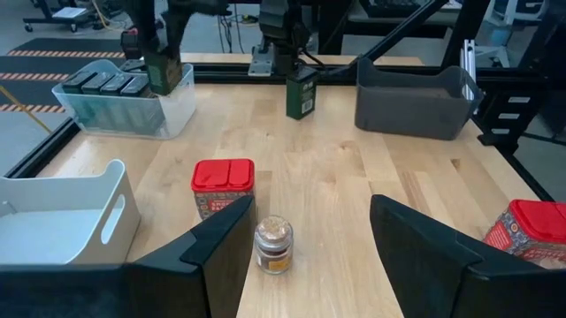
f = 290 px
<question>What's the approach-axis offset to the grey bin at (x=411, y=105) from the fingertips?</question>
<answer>I'd say 14.5 inches.</answer>
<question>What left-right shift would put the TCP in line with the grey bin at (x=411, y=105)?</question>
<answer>7.6 inches right, approximately.</answer>
